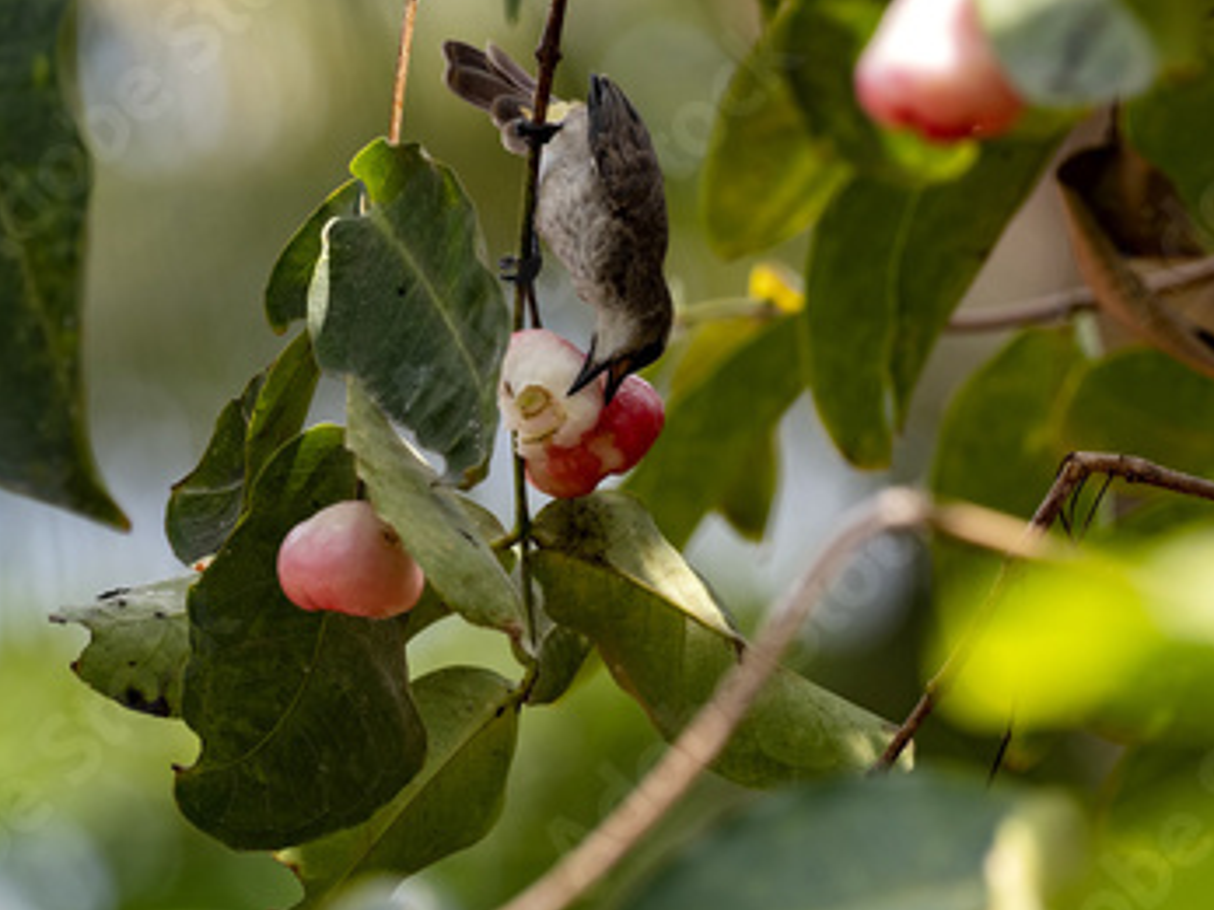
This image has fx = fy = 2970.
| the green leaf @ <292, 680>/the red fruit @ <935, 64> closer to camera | red fruit |
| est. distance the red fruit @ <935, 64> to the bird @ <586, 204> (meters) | 0.21 |
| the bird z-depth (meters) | 0.79 |
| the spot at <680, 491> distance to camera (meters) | 1.00 |
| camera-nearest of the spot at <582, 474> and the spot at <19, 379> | spot at <19, 379> |
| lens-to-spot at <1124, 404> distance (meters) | 0.93 |
